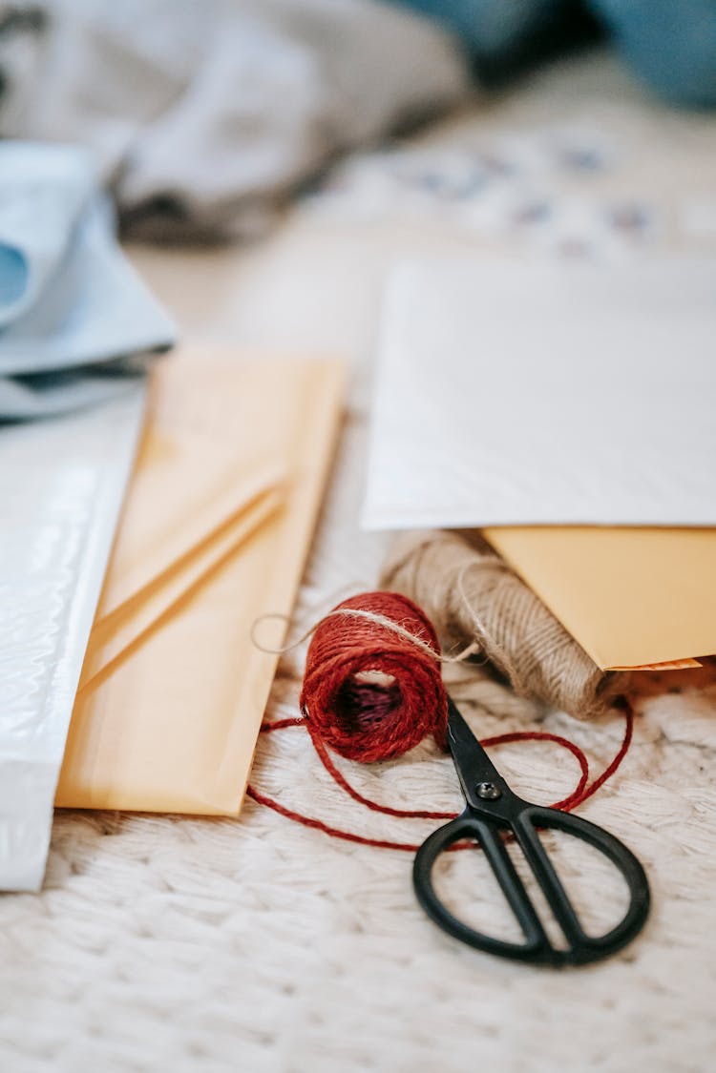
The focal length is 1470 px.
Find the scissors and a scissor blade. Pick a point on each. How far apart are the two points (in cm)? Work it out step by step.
Scissors: at (523, 827), depth ≈ 49.2 cm
Scissor blade: at (476, 770), depth ≈ 51.3 cm
Difference across the image ≈ 2.1 cm
Depth difference = 51.3 − 49.2 = 2.1 cm
Distance = √(difference across the image² + depth difference²) = √(2.1² + 2.1²) = 3.0 cm
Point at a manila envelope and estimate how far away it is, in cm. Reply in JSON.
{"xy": [200, 589], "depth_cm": 59.7}
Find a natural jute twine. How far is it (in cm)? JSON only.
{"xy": [497, 623], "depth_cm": 55.9}
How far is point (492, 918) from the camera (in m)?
0.473
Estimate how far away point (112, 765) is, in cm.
51.7
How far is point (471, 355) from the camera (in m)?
0.708
